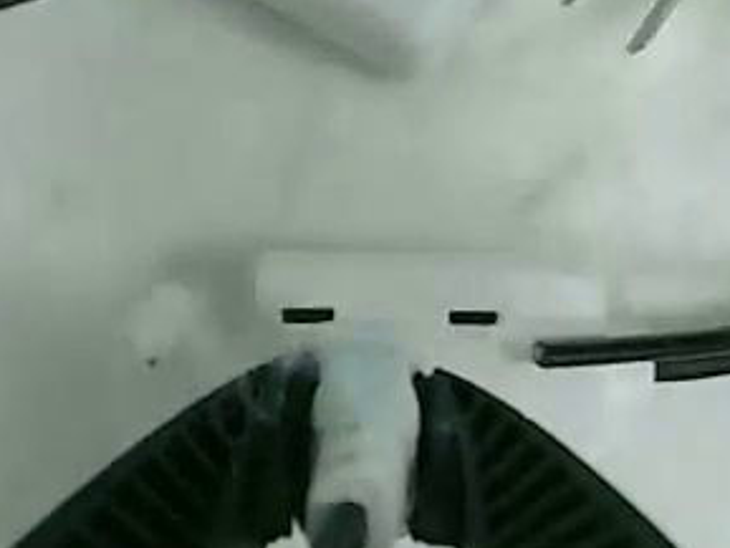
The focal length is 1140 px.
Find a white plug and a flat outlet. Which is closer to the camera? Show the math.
White plug: at (362, 473), depth: about 11.7 cm
Flat outlet: at (420, 279), depth: about 16.6 cm
Depths: 11.7 < 16.6
Answer: white plug
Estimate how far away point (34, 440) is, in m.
0.17
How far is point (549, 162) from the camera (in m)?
0.17
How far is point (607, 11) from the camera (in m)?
0.17
